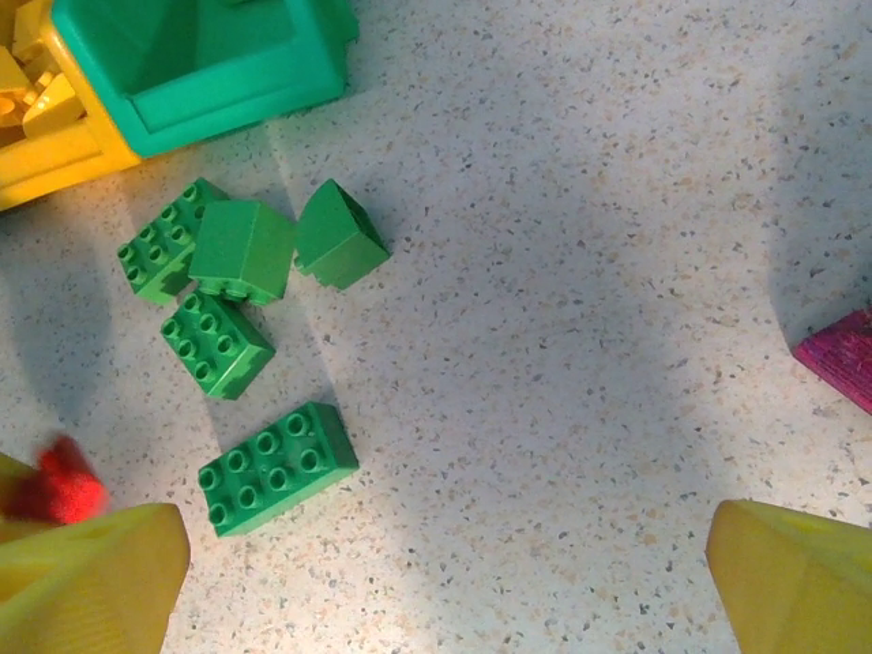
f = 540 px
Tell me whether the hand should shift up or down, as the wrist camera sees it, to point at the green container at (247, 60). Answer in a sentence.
In the camera picture, the jaws need to travel toward the green container at (247, 60) by going up.

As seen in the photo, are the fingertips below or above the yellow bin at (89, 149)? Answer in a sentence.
In the photo, the fingertips are below the yellow bin at (89, 149).

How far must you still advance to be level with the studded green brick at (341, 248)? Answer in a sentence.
Depth-wise, along the approach, the studded green brick at (341, 248) lies in front of the fingers by 14.7 centimeters.

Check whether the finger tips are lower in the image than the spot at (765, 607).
Nope.

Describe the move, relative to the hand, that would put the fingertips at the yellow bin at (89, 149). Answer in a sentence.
The end effector reaches the yellow bin at (89, 149) with its fingertips after moving 18.9 centimeters left, 3.5 centimeters up and 22.7 centimeters forward.

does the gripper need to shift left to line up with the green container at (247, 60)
yep

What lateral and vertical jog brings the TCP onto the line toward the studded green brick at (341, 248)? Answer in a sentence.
Lining the jaws up with the studded green brick at (341, 248) requires a translation of 4.3 centimeters left and 0.5 centimeters up.

